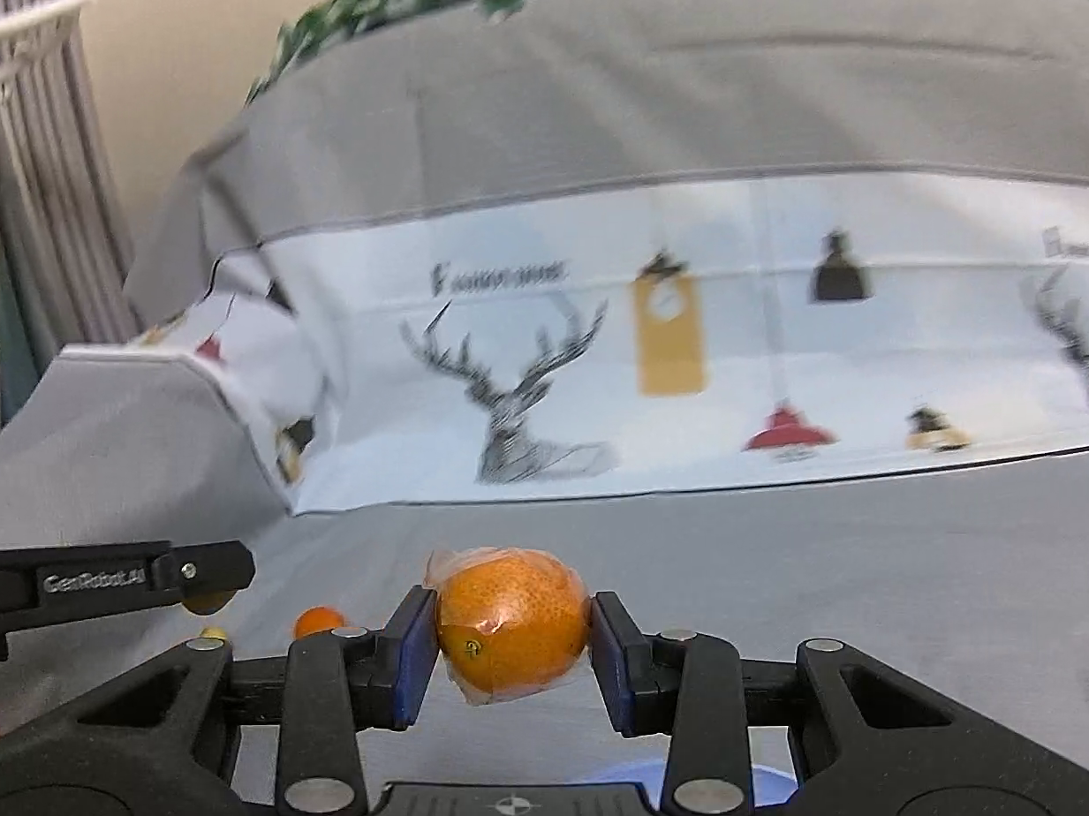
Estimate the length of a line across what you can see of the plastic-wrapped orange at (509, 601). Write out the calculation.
True size ≈ 3.1 cm
Endpoints: (496, 549), (532, 693)
Apparent size = sqrt((532 - 496)^2 + (693 - 549)^2) = 148 px
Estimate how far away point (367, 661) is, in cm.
10.1
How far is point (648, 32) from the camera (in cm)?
52.8
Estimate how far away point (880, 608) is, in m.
0.370
